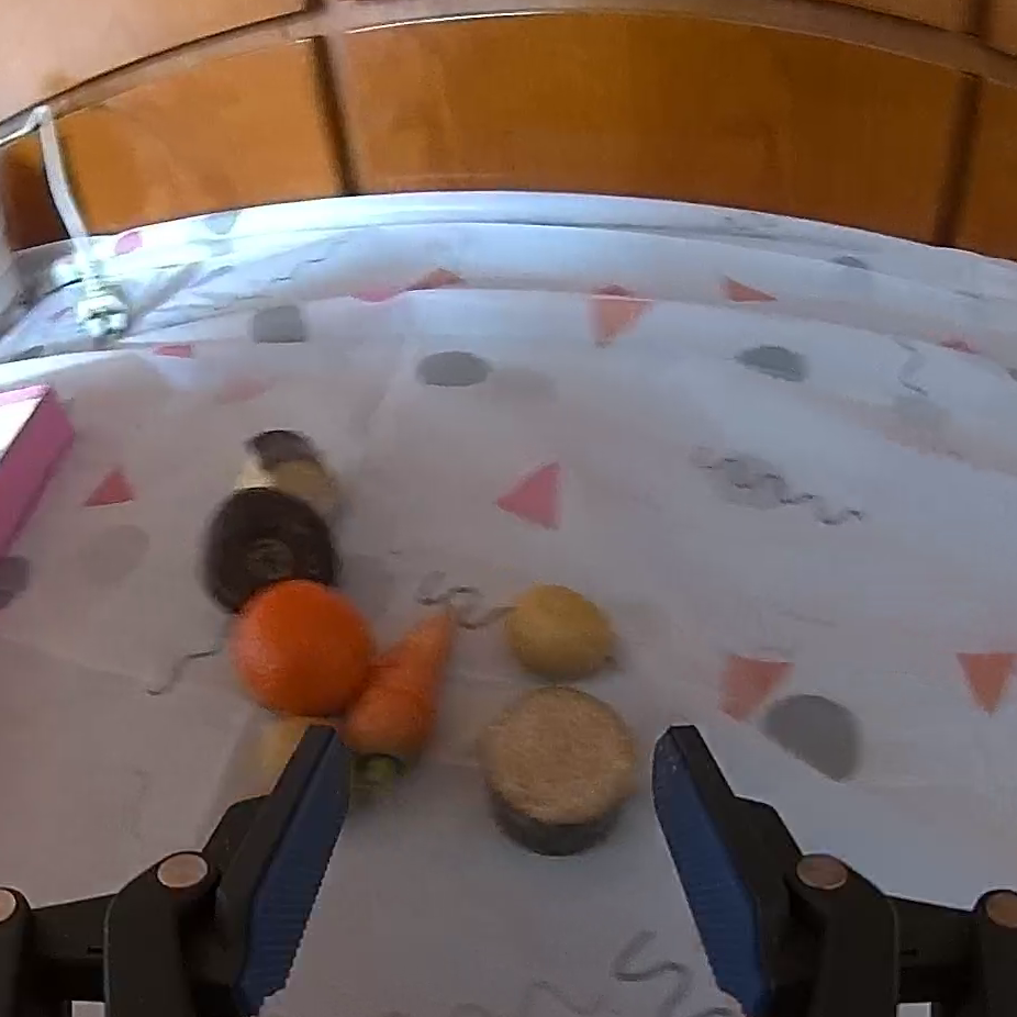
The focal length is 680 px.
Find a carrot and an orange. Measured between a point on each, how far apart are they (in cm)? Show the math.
Carrot: pixel (389, 722), depth: about 16.4 cm
Orange: pixel (303, 647), depth: about 16.6 cm
Difference in the image plane: about 2.9 cm
Depth difference = 16.6 - 16.4 = 0.2 cm
Distance = sqrt(difference in the image plane^2 + depth difference^2) = sqrt(2.9^2 + 0.2^2) = 2.9 cm
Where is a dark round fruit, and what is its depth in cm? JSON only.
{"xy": [267, 538], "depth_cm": 19.7}
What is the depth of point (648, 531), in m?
0.220
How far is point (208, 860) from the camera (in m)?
0.077
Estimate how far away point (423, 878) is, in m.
0.153
